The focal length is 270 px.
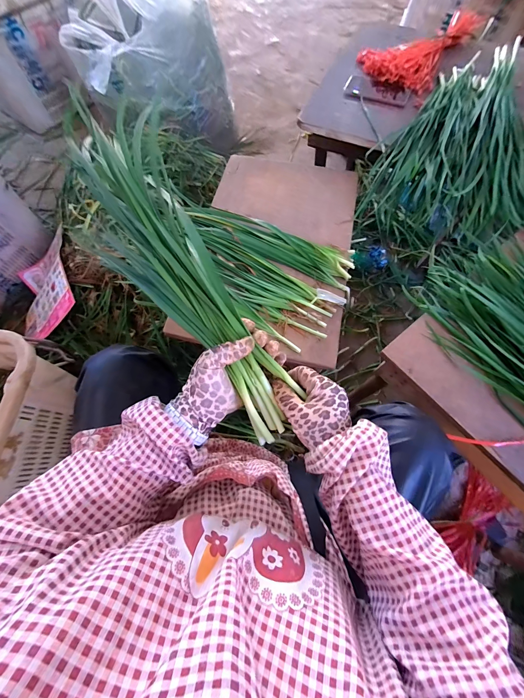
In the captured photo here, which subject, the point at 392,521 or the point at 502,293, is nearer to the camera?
the point at 392,521

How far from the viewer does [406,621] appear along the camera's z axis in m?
0.226

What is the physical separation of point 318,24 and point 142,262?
235.3 centimetres

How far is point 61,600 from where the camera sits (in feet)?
0.556

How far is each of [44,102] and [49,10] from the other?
33.2 centimetres

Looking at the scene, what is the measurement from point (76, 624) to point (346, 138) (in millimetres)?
948

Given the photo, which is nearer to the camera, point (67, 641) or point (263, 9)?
point (67, 641)

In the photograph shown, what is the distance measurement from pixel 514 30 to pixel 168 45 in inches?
63.46

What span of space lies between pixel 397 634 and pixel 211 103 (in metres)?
1.501

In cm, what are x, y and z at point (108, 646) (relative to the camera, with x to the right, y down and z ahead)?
(-9.2, 17.8, 16.3)

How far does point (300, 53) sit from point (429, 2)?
0.673m

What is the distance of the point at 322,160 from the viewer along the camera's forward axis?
2.695ft

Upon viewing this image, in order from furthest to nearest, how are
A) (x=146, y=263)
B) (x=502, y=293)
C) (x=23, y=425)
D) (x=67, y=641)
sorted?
1. (x=23, y=425)
2. (x=502, y=293)
3. (x=146, y=263)
4. (x=67, y=641)

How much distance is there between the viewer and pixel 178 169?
2.990 ft

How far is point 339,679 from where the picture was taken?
0.178 m

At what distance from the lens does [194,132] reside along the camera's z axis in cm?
107.8

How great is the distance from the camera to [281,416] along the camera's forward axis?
1.082 ft

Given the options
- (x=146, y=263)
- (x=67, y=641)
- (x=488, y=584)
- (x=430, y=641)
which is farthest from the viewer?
(x=488, y=584)

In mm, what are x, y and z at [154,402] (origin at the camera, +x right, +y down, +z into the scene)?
(-120, 59, 304)

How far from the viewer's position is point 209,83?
1.023m

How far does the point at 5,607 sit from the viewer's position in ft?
0.538

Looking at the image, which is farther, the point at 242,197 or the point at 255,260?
the point at 242,197

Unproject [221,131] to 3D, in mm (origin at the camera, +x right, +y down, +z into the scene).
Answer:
(-171, -923, 1151)
